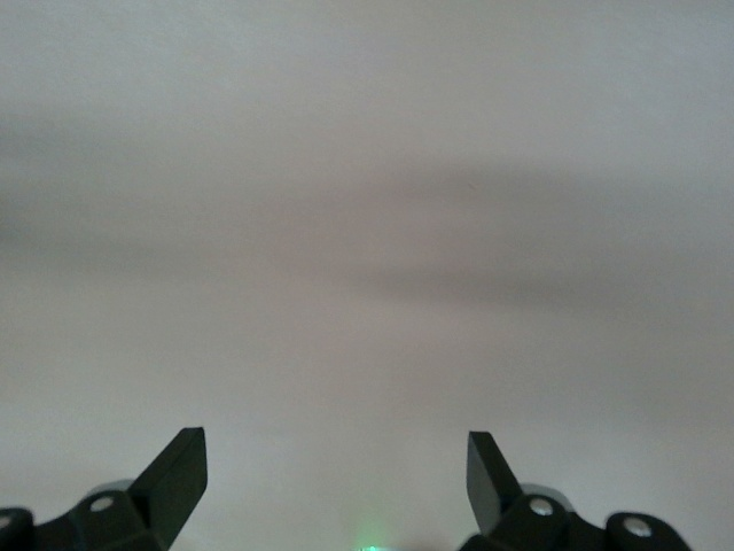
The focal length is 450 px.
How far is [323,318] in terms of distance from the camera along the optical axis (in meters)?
0.479

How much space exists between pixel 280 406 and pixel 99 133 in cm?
34.2

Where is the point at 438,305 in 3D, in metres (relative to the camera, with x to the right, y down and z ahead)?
(0.073, 0.031, 0.475)

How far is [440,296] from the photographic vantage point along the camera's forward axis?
1.543ft

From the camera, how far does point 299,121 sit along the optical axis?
1.302ft

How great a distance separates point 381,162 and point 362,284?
0.126 m

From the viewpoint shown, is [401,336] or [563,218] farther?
[401,336]

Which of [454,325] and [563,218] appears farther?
[454,325]

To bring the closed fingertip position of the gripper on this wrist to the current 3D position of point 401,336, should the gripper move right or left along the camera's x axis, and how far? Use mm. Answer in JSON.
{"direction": "right", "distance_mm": 46}

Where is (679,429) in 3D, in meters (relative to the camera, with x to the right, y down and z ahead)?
(0.387, 0.191, 0.549)

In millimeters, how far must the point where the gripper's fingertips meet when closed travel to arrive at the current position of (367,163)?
299

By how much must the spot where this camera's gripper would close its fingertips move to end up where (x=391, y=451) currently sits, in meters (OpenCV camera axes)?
(0.038, 0.160, 0.394)

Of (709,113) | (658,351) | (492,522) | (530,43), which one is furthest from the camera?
(658,351)

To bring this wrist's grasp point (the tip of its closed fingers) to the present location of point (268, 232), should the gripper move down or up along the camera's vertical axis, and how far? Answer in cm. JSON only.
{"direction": "up", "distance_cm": 10.4}

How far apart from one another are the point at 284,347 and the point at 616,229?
36.8cm

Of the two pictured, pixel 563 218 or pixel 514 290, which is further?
pixel 514 290

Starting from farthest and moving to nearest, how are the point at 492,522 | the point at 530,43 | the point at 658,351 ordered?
the point at 658,351
the point at 530,43
the point at 492,522

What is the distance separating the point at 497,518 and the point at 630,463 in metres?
0.578

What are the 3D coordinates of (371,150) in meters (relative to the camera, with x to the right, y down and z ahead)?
(0.001, -0.116, 0.408)

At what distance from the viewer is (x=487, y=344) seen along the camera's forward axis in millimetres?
495

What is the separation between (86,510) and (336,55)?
36.8 cm

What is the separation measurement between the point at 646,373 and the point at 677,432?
10.9 cm

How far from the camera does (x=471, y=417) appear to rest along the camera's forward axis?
0.537m

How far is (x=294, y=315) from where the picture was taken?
477 millimetres

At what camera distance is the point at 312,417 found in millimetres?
534

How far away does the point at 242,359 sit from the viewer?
50.0 centimetres

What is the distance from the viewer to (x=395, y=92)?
15.26 inches
